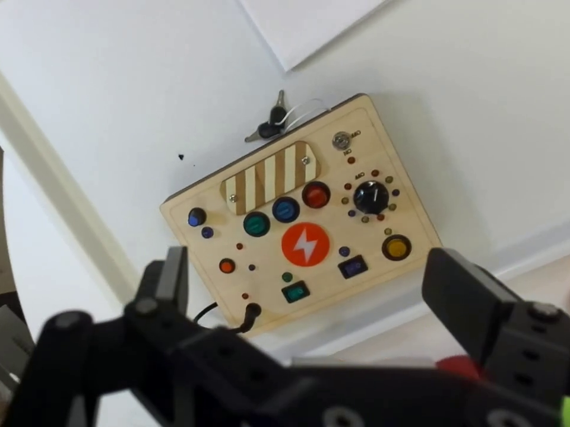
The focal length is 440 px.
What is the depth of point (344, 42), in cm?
35.1
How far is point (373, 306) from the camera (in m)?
0.400
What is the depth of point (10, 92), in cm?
41.3
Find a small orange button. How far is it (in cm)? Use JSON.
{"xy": [225, 264], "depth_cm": 38.6}
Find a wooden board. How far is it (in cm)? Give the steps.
Position in the image: (257, 283)
Endpoints: (204, 281), (405, 172)
Apparent size = sqrt((405 - 204)^2 + (281 - 172)^2) = 229 px
True size ≈ 19.4 cm
Depth = focal length * true size / apparent size = 440 * 19.4 / 229 = 37.3 cm
